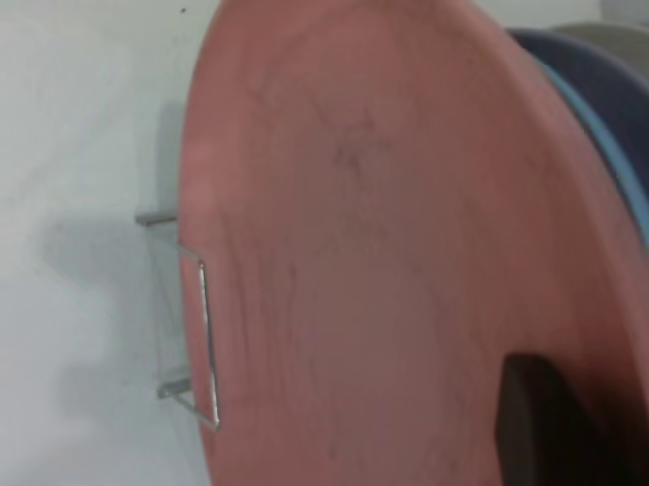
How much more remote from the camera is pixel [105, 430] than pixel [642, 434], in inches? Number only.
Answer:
7.7
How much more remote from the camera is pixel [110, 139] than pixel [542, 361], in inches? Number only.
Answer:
7.1
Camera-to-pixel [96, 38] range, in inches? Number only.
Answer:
11.6
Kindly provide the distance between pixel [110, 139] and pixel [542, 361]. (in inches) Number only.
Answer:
9.5
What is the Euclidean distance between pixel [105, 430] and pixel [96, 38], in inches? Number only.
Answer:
7.4
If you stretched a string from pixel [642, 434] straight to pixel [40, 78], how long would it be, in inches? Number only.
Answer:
11.0
